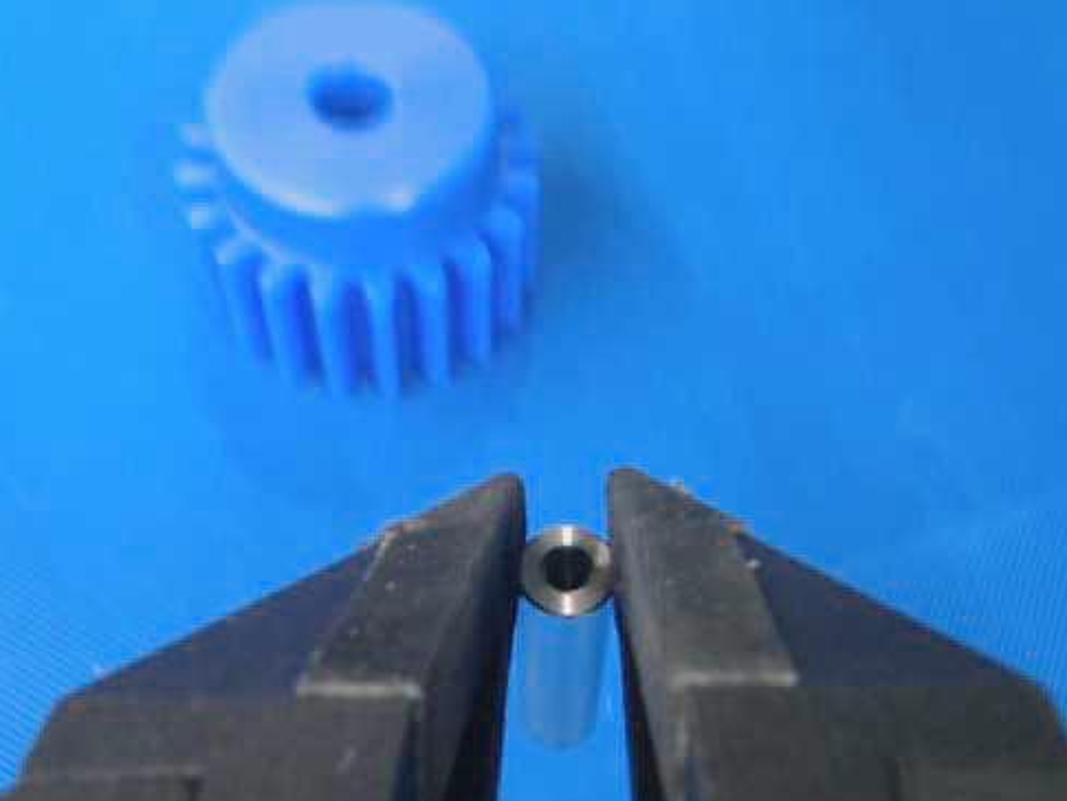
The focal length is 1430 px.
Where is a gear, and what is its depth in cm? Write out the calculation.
Location: (355, 174)
Edges: (287, 9), (443, 380)
Size in the image = sqrt((443 - 287)^2 + (380 - 9)^2) = 402 px
Real size: about 7.0 cm
Distance from the camera = focal length * real size / size in the image = 1430 * 7.0 / 402 = 24.9 cm
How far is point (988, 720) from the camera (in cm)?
8.8
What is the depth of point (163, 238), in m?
0.281
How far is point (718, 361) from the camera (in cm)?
27.2
